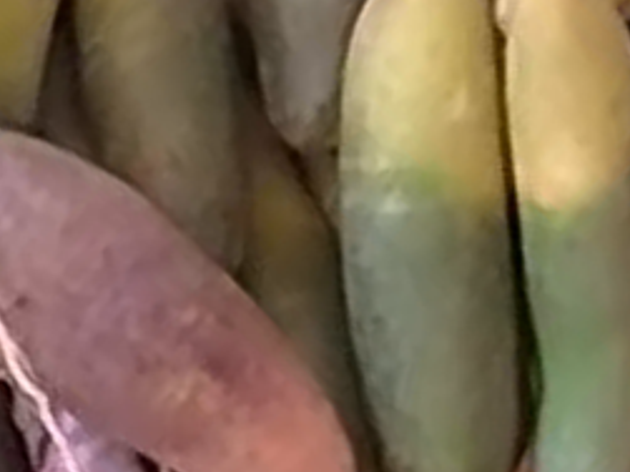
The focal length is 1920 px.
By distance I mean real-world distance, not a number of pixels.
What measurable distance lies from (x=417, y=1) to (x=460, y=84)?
32 mm

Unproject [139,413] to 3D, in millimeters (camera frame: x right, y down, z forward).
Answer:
(-57, 57, 615)

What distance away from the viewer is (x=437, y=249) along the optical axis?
25.52 inches

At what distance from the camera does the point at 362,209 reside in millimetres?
658

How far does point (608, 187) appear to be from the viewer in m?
0.642

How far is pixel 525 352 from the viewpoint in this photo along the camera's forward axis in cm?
66.3

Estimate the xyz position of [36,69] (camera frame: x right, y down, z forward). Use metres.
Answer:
(-0.100, -0.060, 0.688)

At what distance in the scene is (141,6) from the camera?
689 mm

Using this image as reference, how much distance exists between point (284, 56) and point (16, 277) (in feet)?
0.511

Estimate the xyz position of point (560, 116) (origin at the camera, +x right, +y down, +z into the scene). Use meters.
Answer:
(0.080, -0.039, 0.634)

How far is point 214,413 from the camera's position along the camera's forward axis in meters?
0.620

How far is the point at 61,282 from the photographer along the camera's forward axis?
0.600m

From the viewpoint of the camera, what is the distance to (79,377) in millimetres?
608

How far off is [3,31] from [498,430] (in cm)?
22.2

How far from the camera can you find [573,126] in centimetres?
63.5
